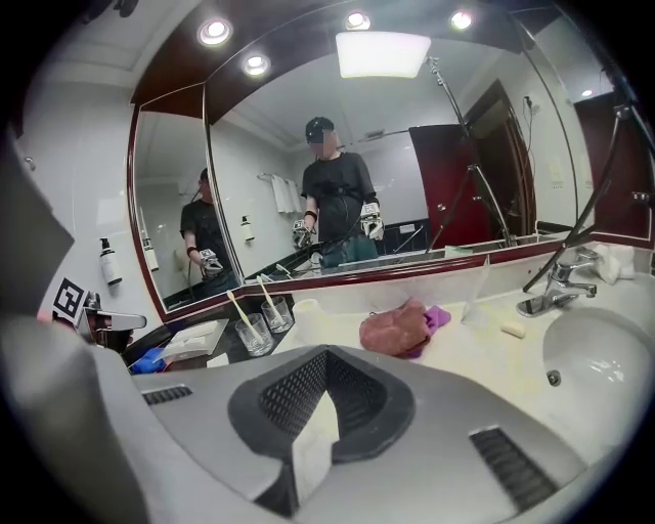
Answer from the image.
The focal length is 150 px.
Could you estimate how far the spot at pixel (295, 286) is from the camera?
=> 0.479 m
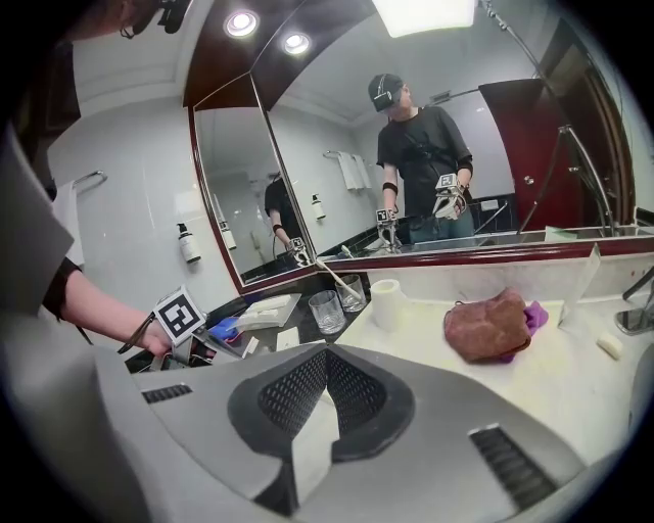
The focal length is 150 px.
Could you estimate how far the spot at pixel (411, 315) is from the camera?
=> 0.344 m
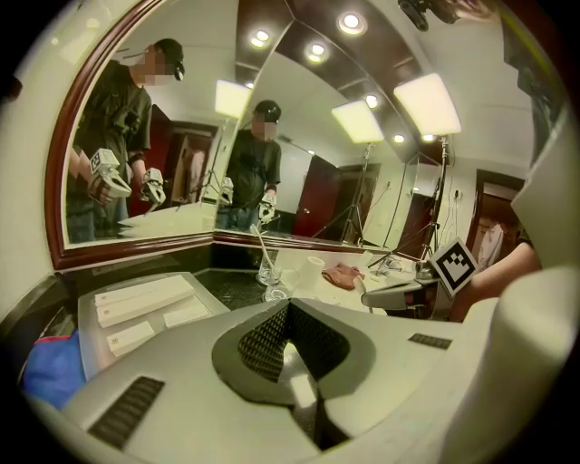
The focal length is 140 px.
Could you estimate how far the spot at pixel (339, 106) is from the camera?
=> 0.763 m
